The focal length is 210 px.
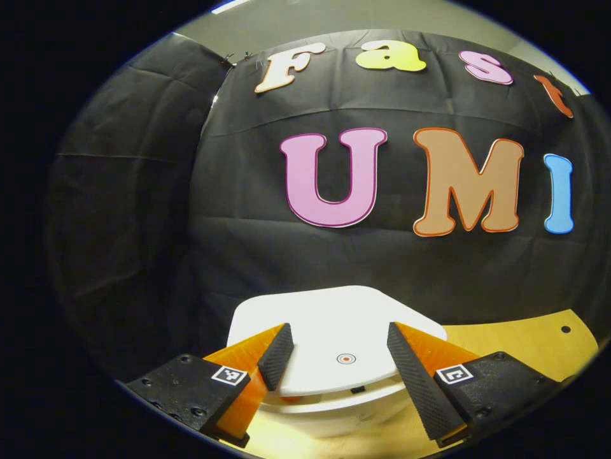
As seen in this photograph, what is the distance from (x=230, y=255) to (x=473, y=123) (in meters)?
0.909

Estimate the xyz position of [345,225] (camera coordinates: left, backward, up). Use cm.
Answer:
(-10.3, -51.8, 1.0)

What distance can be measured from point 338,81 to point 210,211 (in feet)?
2.223

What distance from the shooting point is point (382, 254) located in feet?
1.612

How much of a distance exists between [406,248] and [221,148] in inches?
28.78

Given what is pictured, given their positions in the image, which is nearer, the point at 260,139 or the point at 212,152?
the point at 260,139

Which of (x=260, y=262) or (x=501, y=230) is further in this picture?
(x=260, y=262)

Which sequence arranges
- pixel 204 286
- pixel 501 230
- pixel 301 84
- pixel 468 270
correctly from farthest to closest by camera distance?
pixel 204 286
pixel 301 84
pixel 468 270
pixel 501 230

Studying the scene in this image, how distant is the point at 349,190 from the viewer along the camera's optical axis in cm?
49.2

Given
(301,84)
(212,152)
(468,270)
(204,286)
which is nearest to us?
(468,270)

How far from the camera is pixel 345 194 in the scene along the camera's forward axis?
500 mm

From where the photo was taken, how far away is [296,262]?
0.614m

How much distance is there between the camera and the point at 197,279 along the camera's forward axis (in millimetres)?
787

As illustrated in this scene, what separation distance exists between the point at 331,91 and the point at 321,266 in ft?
1.972

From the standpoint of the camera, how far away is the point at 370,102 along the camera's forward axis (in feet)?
1.379

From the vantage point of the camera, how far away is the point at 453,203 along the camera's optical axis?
1.232ft

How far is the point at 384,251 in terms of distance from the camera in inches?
19.15

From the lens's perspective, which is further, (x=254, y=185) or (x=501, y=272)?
(x=254, y=185)

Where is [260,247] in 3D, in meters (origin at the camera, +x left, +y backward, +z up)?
(0.150, -0.654, -0.067)

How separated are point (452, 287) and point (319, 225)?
0.431 meters

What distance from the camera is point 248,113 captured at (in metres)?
0.594

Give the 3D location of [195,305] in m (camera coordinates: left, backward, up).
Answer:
(0.517, -0.759, -0.376)

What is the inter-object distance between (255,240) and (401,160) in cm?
51.0
